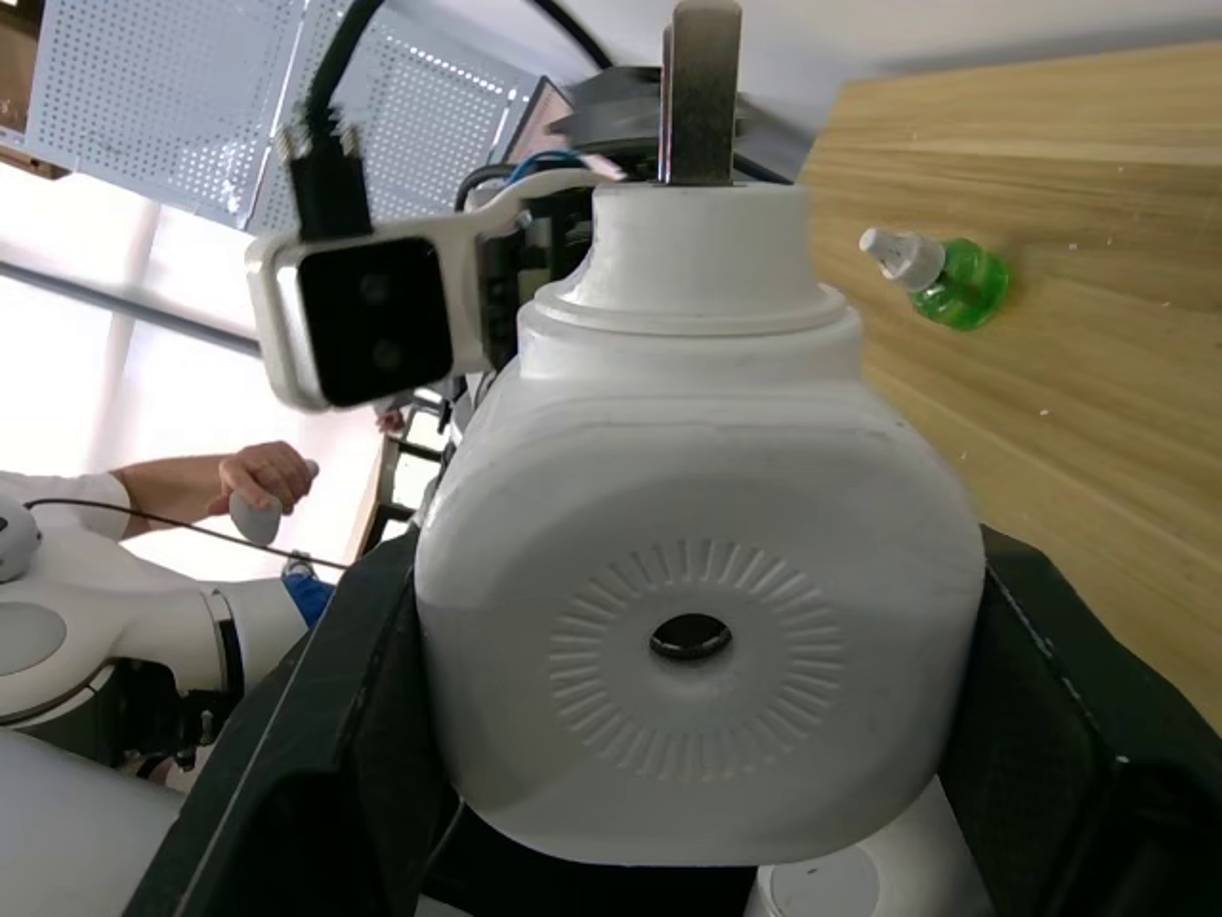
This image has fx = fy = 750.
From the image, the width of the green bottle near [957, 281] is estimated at 3.7 centimeters.
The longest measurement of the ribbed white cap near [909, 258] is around 4.6 centimeters.
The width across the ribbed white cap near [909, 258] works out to 2.5 centimeters.
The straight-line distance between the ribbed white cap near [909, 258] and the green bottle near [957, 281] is 3.1 centimeters.
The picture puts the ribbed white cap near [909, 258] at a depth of 39.4 centimeters.
